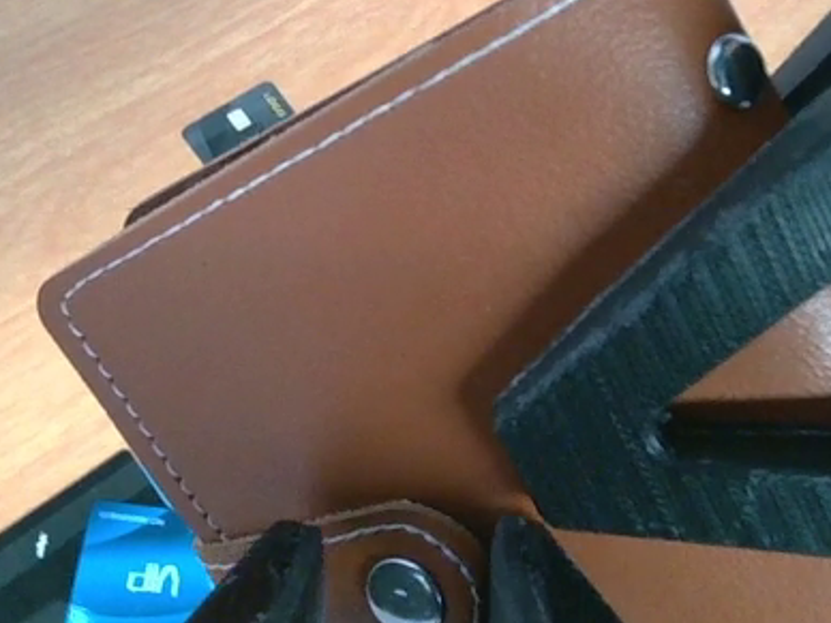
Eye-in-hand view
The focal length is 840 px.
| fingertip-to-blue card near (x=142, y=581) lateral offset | 11.4 cm to the left |
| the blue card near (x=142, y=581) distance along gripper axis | 19.0 cm |
